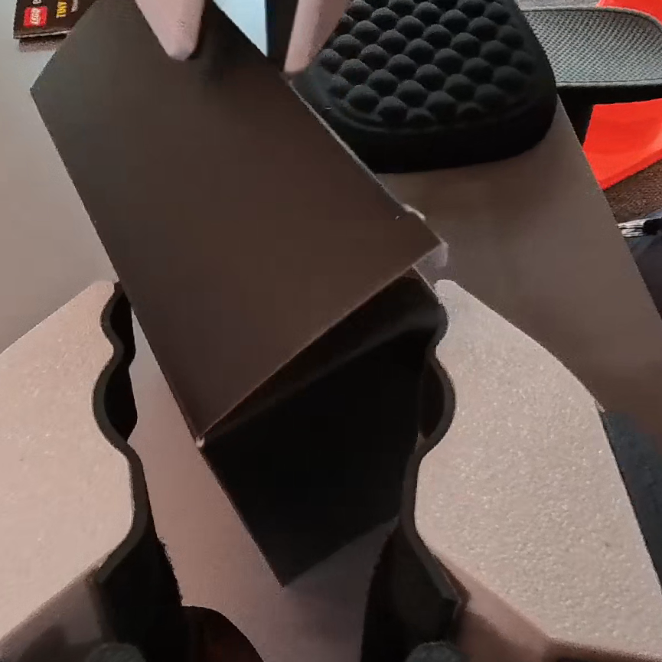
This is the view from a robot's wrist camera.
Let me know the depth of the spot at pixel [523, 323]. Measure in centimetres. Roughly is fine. 25 cm
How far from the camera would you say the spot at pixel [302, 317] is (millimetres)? 88 mm
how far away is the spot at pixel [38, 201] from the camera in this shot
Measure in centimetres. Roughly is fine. 29 cm
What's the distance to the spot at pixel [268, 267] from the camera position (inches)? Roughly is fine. 4 in
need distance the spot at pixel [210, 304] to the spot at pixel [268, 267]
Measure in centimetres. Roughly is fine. 1 cm
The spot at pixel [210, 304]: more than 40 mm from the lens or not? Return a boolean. true
